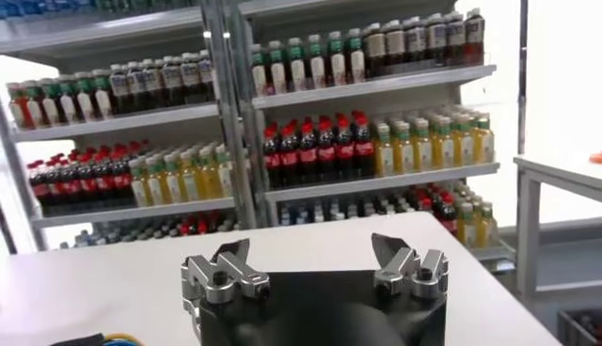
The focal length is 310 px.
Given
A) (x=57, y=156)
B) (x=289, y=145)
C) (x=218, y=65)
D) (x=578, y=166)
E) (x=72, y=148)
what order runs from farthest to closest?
(x=72, y=148) → (x=57, y=156) → (x=289, y=145) → (x=218, y=65) → (x=578, y=166)

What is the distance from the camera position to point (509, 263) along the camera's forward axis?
1.15 m

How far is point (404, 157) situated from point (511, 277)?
0.59m

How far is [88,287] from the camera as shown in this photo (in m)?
0.54

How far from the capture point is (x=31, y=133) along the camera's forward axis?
1220mm

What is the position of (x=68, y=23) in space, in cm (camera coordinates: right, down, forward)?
(-91.1, -59.2, 119.2)

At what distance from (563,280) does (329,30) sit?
5.328ft

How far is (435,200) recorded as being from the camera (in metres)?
1.21

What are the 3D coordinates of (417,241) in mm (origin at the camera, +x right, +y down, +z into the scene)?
(195, 112, 540)

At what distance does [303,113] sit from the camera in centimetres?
144.7

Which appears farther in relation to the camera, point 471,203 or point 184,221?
point 184,221

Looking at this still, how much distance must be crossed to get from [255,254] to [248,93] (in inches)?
28.82

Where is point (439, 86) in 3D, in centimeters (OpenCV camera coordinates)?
(61.6, -41.3, 141.4)

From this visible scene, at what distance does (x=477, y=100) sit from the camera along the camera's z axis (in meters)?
1.41

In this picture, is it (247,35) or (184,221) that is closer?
(247,35)

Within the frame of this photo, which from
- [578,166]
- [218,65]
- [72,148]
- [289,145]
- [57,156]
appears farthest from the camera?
[72,148]

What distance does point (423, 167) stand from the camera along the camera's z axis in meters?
1.16

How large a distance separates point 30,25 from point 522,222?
1911mm

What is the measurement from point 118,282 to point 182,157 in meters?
0.74

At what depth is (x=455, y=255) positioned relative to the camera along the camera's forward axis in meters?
0.48

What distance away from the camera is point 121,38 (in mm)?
1234

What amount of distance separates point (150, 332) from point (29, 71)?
2.02 meters
